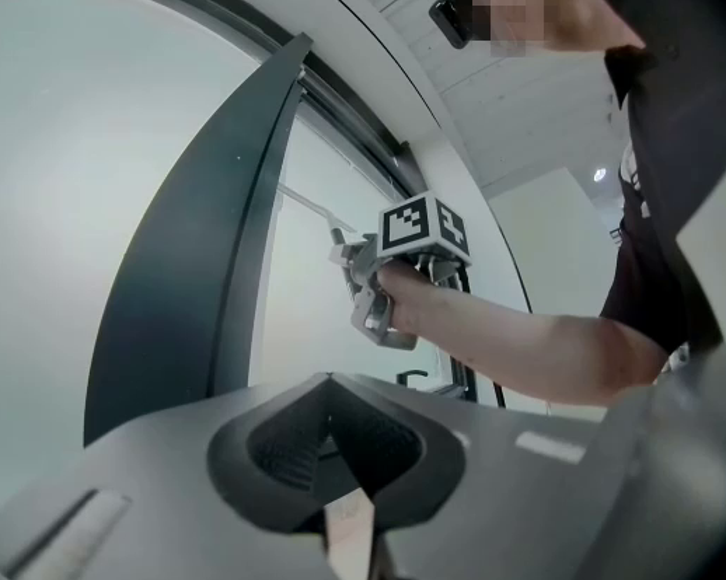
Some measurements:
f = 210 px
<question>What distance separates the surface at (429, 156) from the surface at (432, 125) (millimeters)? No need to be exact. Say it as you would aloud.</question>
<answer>two hundred sixty-one millimetres</answer>
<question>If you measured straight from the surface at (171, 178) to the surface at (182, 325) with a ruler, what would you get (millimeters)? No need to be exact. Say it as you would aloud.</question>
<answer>one hundred sixteen millimetres</answer>
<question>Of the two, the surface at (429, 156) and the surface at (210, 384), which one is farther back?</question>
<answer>the surface at (429, 156)</answer>
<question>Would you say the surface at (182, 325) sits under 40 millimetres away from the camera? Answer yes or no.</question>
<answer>no</answer>
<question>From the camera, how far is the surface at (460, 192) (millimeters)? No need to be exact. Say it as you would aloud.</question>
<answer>nine hundred seventy-three millimetres</answer>
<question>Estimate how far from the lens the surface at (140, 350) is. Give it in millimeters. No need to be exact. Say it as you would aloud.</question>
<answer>eighty millimetres</answer>
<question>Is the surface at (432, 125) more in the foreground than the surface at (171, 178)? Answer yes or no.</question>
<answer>no</answer>
